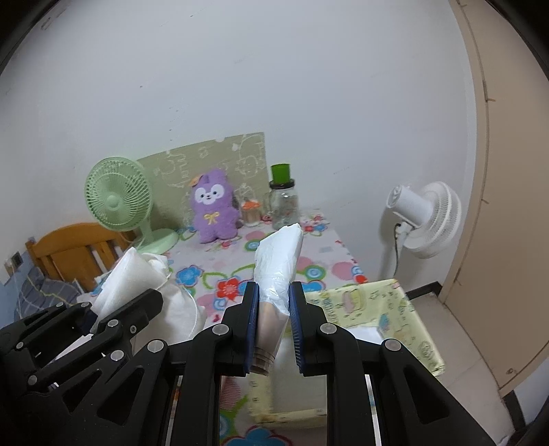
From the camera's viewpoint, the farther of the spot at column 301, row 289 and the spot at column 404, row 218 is the spot at column 404, row 218.
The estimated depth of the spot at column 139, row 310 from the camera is 10.6 cm.
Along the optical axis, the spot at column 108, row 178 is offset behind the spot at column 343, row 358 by 34.3 cm.
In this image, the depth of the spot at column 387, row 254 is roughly 88.3 cm.
